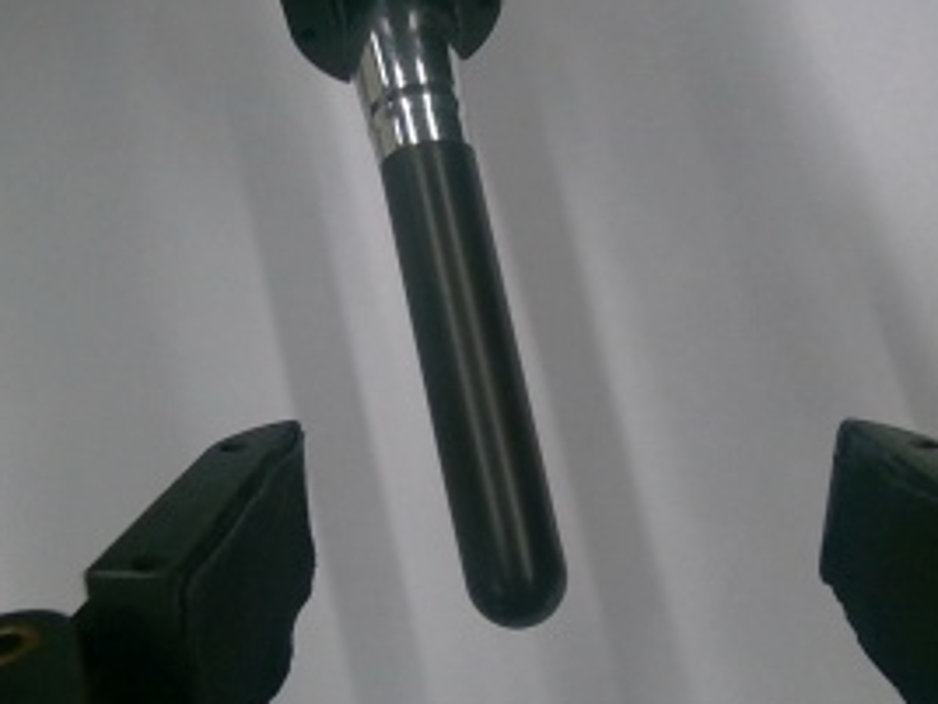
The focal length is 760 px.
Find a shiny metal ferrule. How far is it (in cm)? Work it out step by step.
Location: (404, 75)
Endpoints: (357, 86), (452, 62)
Span in the image = √((452 - 357)² + (86 - 62)²) = 98 px
Real span ≈ 1.7 cm
Depth = focal length · real span / span in the image = 760 · 1.7 / 98 = 13.2 cm
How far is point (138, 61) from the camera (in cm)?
22.5
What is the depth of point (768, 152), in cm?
22.1
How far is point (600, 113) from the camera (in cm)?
22.3
